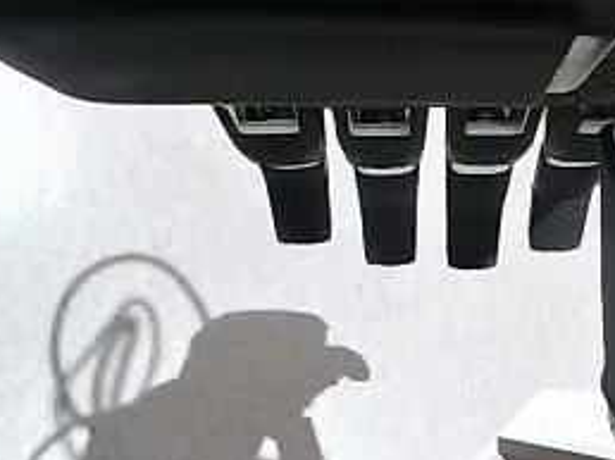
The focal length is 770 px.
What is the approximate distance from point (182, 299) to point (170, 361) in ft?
0.14

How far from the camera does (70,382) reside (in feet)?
1.62

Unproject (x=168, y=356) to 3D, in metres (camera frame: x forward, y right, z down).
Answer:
(0.509, -0.088, 0.082)

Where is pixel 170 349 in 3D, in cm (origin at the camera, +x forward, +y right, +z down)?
(51.1, -8.6, 7.8)

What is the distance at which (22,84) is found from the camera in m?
0.56

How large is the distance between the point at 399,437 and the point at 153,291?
188 millimetres

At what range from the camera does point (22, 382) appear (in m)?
0.49

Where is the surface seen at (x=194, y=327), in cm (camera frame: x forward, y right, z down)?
(51.8, -7.2, 6.5)

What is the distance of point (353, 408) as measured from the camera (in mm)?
513

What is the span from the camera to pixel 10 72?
0.56m

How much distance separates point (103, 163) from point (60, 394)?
156mm

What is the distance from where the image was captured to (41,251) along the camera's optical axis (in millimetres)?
523

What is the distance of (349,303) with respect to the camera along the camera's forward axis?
0.54 meters

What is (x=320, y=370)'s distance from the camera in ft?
1.71

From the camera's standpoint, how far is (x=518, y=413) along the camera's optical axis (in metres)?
0.53
